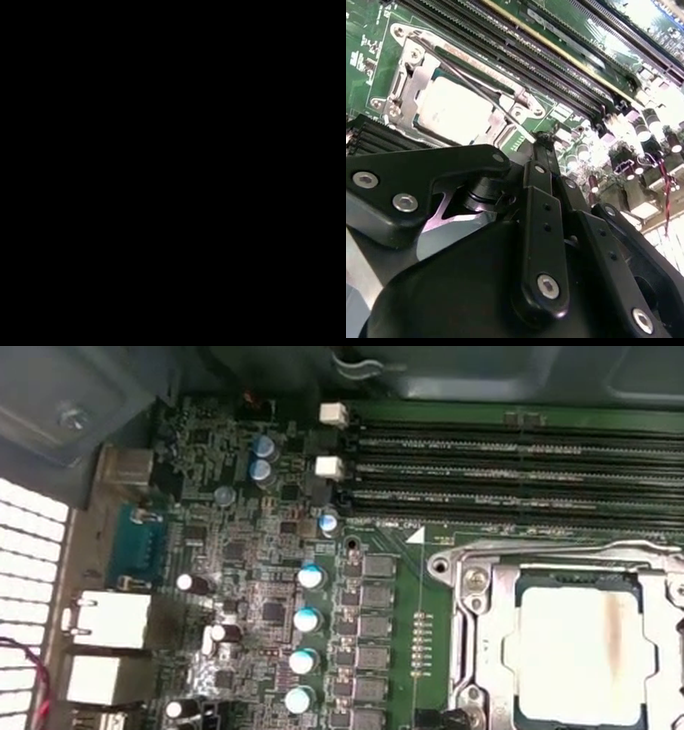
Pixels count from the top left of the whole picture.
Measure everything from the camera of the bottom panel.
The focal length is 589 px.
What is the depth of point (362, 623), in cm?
20.0
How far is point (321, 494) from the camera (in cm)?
20.0
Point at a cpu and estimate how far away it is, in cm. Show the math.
Position in the image: (579, 664)
Edges: (505, 656), (655, 656)
Size in pixels = 655 − 505 = 150 px
Real size ≈ 4.9 cm
Distance from the camera = focal length × real size / size in pixels = 589 × 4.9 / 150 = 19.2 cm
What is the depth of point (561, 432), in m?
0.217
